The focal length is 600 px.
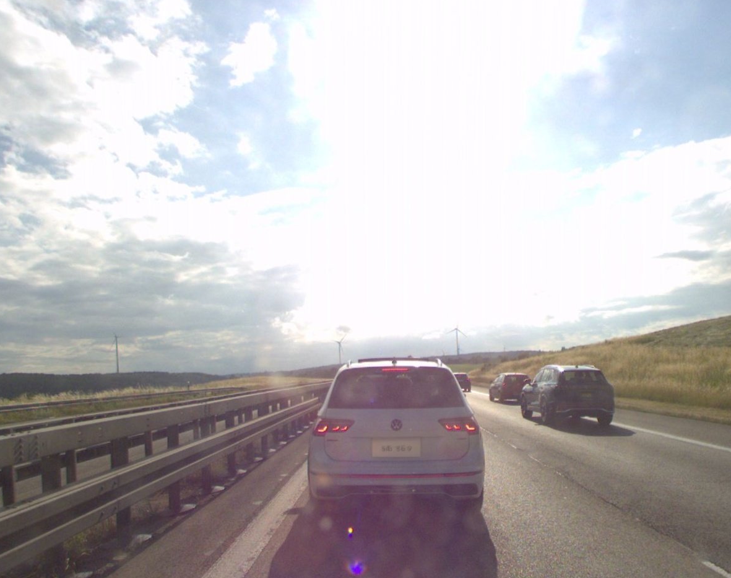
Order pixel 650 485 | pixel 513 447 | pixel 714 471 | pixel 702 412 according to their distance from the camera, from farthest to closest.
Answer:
1. pixel 702 412
2. pixel 513 447
3. pixel 714 471
4. pixel 650 485

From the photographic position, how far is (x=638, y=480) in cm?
767

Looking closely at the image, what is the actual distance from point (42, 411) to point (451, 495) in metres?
27.6

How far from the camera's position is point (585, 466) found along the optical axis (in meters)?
8.89

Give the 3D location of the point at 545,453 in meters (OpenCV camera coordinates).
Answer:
(3.19, 2.88, 10.31)

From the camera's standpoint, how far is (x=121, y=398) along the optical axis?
35911mm

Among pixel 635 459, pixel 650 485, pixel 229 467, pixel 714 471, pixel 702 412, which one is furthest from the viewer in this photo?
pixel 702 412

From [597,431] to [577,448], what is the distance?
4.33m

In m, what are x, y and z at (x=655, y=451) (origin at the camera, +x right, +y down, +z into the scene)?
(5.26, 2.91, 10.52)

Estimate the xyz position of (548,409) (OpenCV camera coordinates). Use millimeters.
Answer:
(5022, 3256, 16063)

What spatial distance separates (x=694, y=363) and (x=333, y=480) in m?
42.1

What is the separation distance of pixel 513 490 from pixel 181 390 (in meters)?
42.7

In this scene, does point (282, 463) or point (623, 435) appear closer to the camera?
point (282, 463)

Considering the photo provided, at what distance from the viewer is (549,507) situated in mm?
6261

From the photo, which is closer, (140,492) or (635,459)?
(140,492)

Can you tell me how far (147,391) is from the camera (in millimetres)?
40928

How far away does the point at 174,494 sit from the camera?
7080 mm

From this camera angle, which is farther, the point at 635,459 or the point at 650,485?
the point at 635,459

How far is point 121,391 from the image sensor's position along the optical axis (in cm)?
3667

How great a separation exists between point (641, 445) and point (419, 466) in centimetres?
773

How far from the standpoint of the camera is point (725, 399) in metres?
21.8

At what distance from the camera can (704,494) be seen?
6776 mm

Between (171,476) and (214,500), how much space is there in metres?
1.66
